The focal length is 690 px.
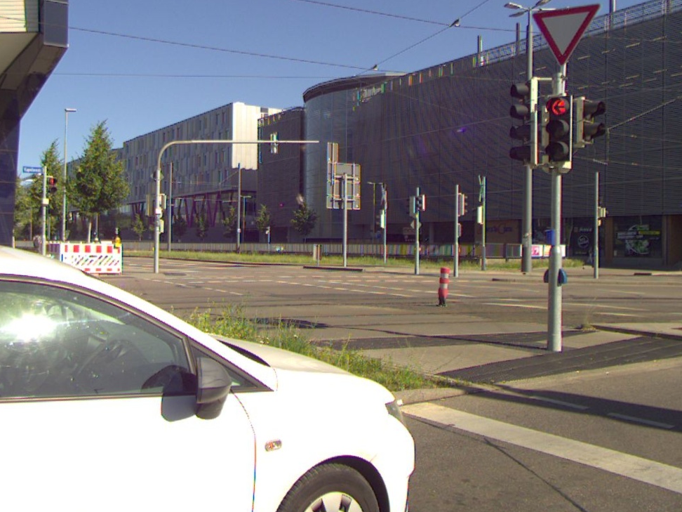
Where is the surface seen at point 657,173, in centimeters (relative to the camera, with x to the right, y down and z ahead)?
(2779, -721, 6787)

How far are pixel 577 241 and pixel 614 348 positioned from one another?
6809 cm

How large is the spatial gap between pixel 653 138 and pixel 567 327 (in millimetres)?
62821

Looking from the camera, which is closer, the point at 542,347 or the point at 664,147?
the point at 542,347

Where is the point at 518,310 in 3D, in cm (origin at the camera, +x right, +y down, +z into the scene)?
(327, 97, 1396)

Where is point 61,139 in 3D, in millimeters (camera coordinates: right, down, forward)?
(-16241, -6522, 37968)

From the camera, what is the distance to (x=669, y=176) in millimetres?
67446

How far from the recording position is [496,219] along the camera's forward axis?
82.4m

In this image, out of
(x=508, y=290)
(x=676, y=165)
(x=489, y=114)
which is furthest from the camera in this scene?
(x=489, y=114)

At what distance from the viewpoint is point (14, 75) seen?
2968 centimetres

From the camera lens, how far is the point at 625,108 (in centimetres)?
7021

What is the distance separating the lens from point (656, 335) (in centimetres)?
1099

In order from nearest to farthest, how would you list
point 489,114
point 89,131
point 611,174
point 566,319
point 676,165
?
point 566,319, point 89,131, point 676,165, point 611,174, point 489,114

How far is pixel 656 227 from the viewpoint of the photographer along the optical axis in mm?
68494

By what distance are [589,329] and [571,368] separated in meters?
3.41

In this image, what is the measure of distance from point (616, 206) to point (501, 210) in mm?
12998

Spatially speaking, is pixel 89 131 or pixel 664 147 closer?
pixel 89 131

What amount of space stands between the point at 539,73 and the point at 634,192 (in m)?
64.8

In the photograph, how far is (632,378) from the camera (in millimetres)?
7697

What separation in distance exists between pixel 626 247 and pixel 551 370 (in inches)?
2647

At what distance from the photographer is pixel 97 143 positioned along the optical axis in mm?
34325

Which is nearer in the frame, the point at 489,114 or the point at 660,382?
the point at 660,382

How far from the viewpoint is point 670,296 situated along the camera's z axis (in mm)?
19333
